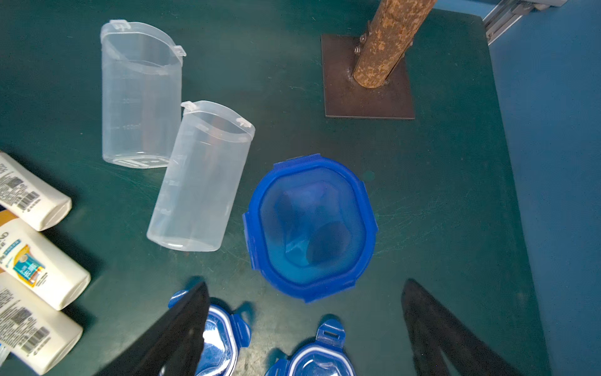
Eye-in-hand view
Compared with the jaws, the blue lid at x=320, y=359 is off to the right.
Compared with the fingertips, the white bottle at x=65, y=278 sits off to the side by 10 inches to the left.
The gripper-frame vertical offset from the gripper line to the blue lid at x=320, y=359 comes out to 8 inches down.
